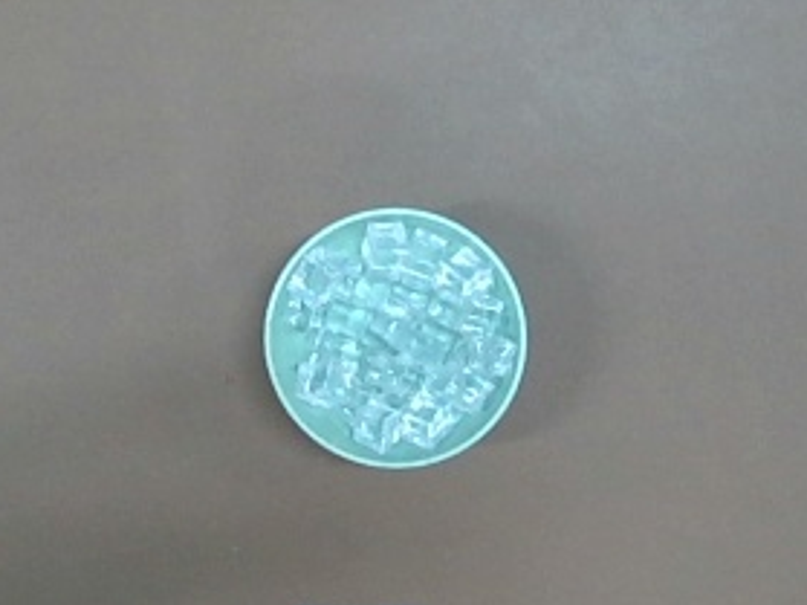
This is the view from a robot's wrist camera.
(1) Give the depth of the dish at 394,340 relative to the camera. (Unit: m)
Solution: It's 0.588 metres away.
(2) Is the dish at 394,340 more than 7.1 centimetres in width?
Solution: Yes
